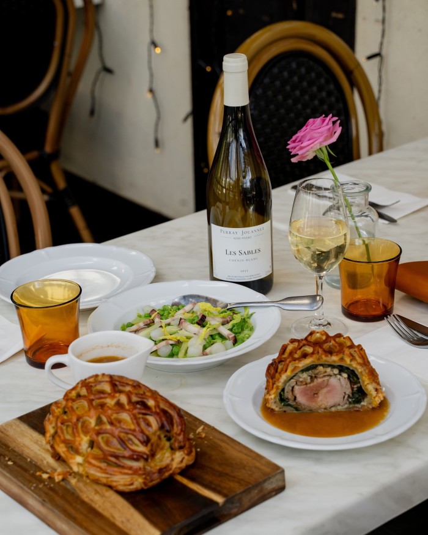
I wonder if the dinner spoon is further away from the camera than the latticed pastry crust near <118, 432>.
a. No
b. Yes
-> b
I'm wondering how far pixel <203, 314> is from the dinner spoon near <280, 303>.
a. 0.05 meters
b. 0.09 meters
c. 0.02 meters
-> b
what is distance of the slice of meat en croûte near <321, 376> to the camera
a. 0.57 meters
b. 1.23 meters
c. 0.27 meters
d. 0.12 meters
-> b
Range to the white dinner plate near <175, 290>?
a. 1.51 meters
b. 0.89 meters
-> a
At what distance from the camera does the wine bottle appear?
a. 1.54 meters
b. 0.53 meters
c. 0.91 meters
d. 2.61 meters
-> a
